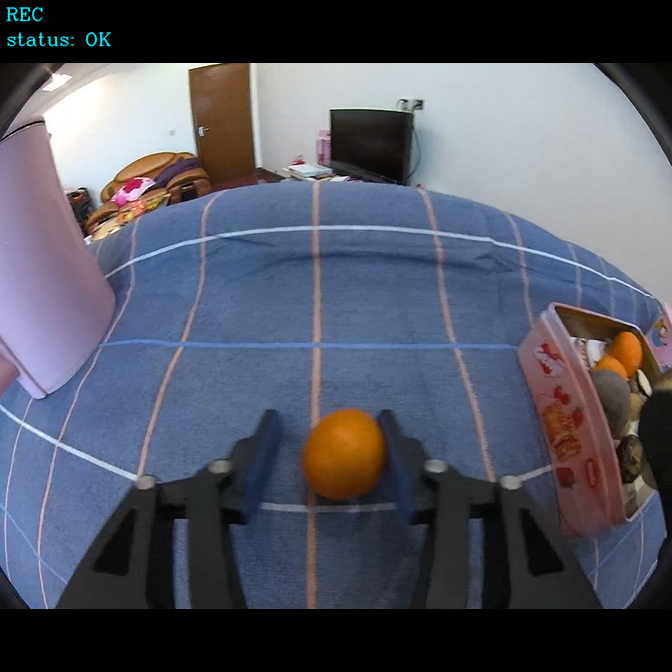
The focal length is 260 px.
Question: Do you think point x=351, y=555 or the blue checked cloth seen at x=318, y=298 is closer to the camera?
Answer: Point x=351, y=555

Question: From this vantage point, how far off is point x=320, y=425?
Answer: Approximately 4 in

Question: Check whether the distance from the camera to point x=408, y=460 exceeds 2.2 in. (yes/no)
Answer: Yes

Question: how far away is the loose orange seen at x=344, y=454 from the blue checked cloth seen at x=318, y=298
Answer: Approximately 4 in

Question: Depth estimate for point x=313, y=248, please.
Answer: Approximately 7 in

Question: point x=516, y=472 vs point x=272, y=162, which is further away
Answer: Point x=272, y=162

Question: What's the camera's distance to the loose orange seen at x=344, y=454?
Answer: Approximately 3 in

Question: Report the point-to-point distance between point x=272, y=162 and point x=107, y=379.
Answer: Approximately 147 in

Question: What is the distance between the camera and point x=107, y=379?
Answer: Approximately 5 in

